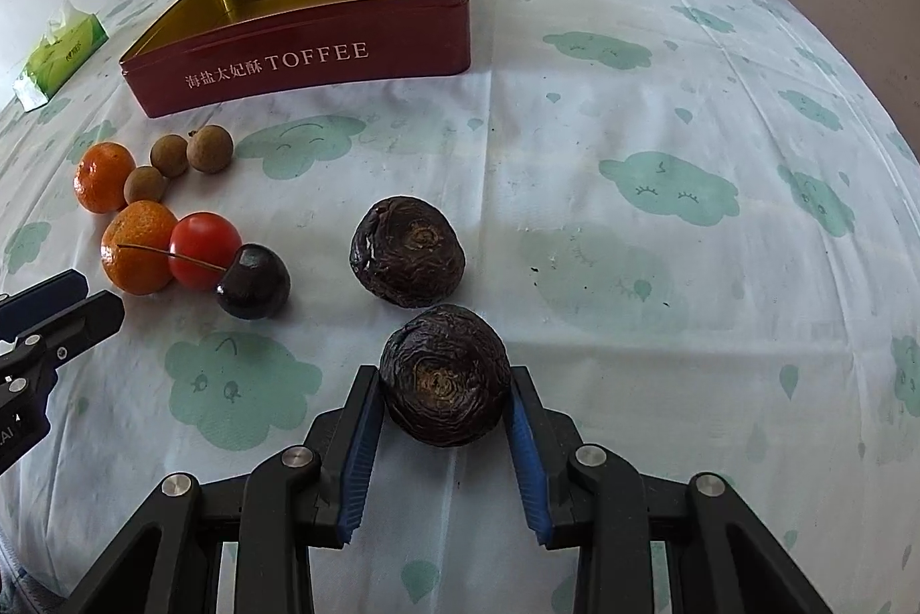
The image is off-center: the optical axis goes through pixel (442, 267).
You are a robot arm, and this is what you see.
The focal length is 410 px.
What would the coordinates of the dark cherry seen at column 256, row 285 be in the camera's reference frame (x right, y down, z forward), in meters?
(-0.063, 0.004, 0.131)
